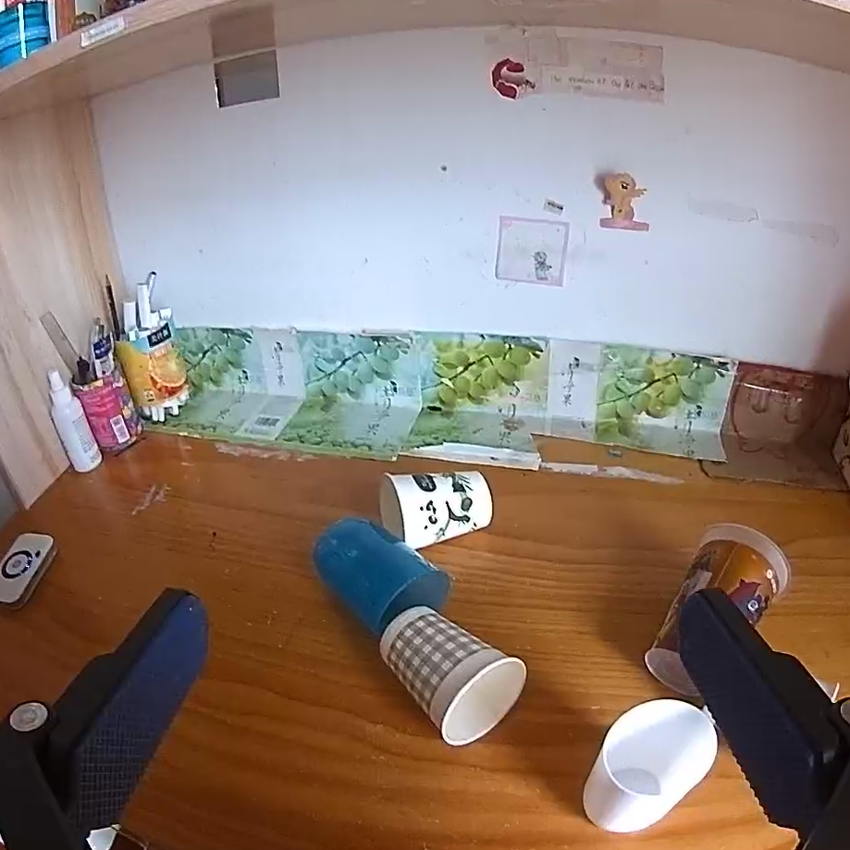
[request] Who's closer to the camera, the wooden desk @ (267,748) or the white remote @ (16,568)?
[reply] The wooden desk.
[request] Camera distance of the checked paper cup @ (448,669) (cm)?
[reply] 32.9 cm.
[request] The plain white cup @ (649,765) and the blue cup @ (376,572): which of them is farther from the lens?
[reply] The blue cup.
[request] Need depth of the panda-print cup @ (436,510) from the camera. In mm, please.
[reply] 468 mm.
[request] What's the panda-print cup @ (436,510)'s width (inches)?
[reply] 2.3 in.
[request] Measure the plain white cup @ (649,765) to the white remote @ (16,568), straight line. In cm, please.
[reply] 57.9 cm.
